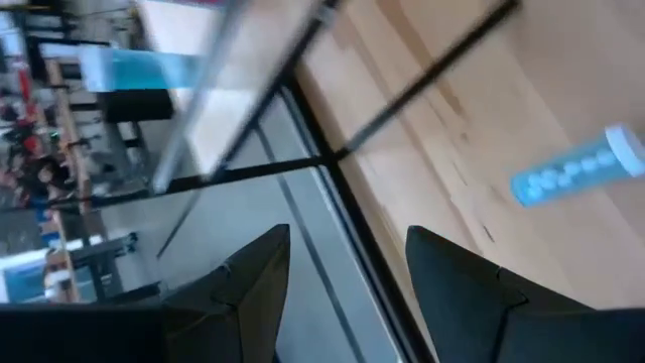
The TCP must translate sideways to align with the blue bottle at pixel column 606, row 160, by 13.1 centimeters to the right.
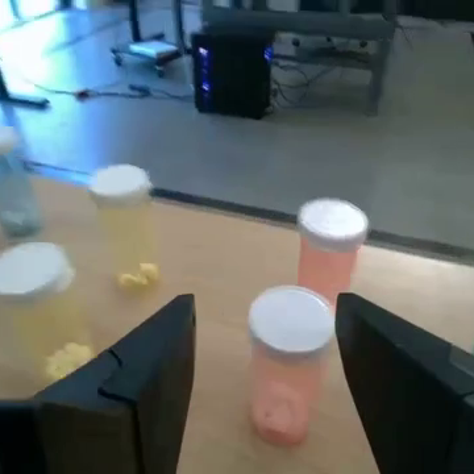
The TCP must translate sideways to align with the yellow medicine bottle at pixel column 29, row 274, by 8.0 centimeters to the left.
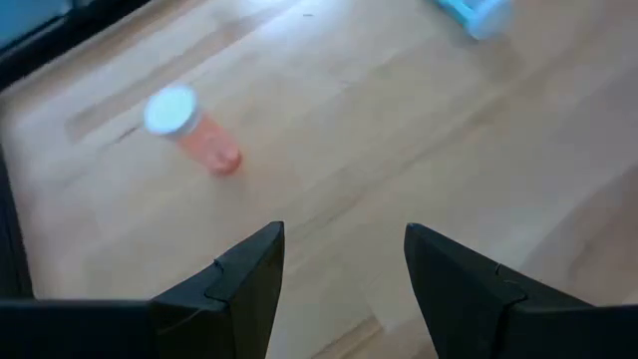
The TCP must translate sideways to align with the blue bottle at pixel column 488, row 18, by 8.9 centimeters to the right.
